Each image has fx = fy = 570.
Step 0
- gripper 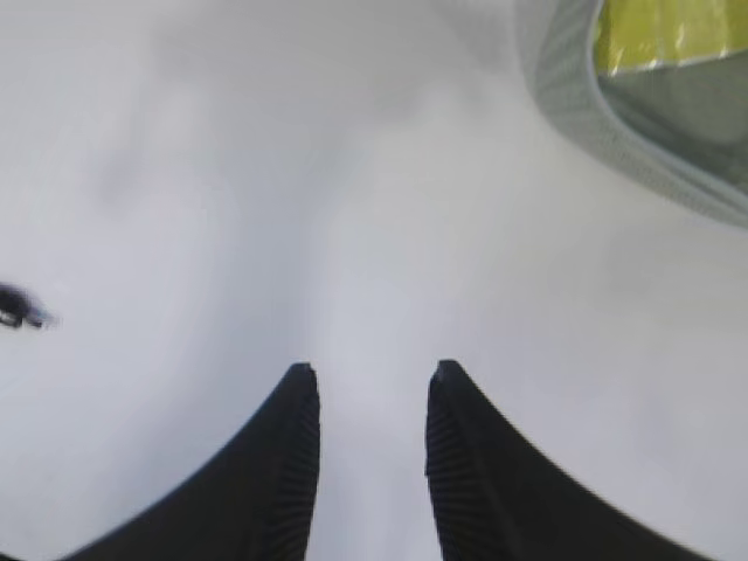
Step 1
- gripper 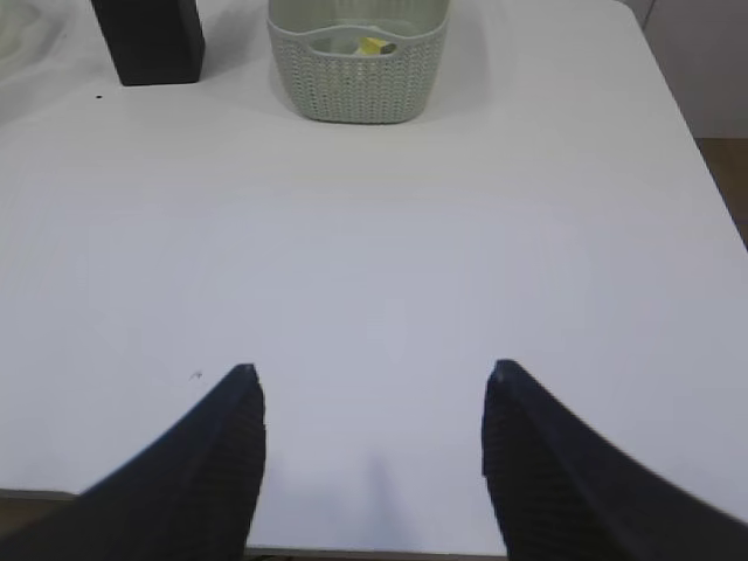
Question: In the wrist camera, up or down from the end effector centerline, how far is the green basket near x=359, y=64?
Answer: Up by 0.9in

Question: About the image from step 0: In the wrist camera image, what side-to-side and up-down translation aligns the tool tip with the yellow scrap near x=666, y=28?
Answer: Right by 5.8in, up by 2.3in

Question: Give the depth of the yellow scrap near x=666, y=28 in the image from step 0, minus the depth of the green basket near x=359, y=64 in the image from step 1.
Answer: -7.3in

